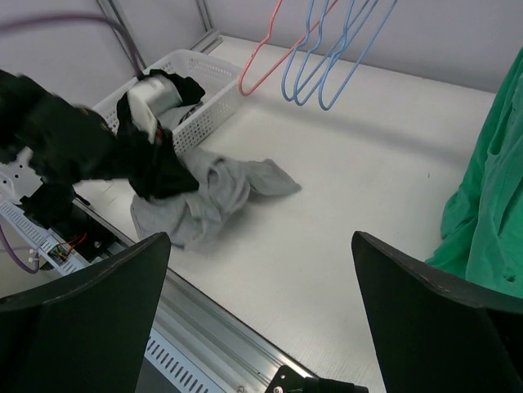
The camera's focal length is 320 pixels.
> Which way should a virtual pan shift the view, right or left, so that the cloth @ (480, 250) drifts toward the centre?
right
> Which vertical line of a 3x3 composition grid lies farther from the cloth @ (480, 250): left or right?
left
